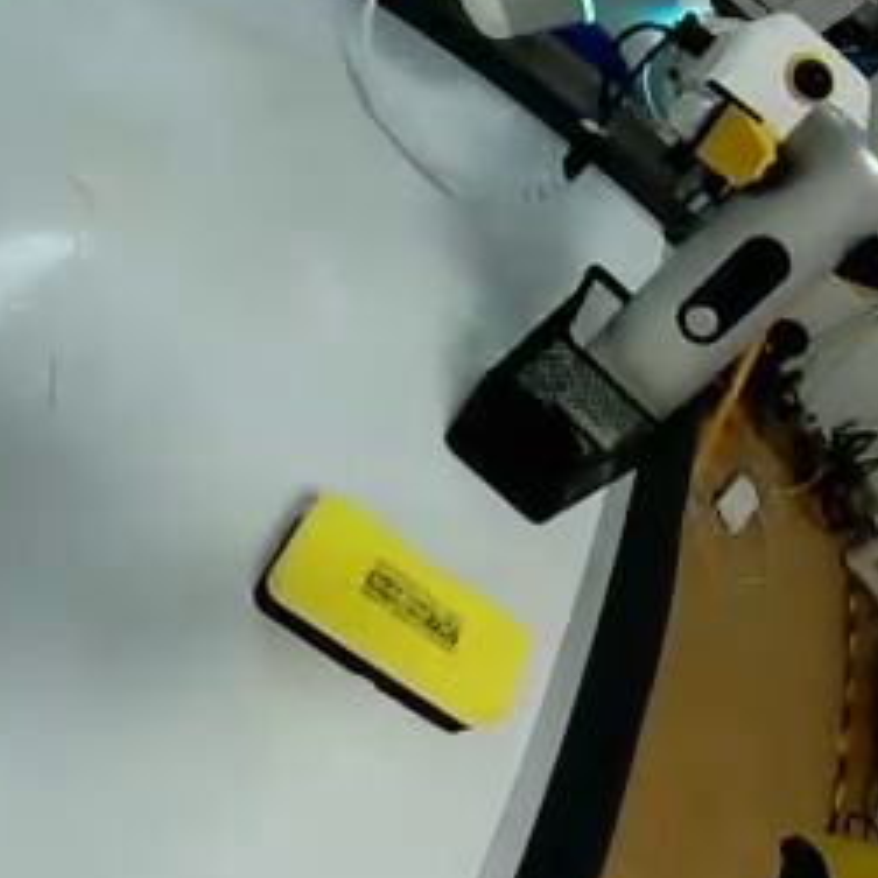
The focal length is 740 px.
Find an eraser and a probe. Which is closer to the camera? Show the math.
Eraser: at (390, 610), depth ≈ 28.6 cm
Probe: at (757, 260), depth ≈ 23.6 cm
Comparison: 23.6 < 28.6
Closer: probe
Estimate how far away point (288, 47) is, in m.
0.472
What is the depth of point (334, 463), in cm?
33.5
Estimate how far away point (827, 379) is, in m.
2.342
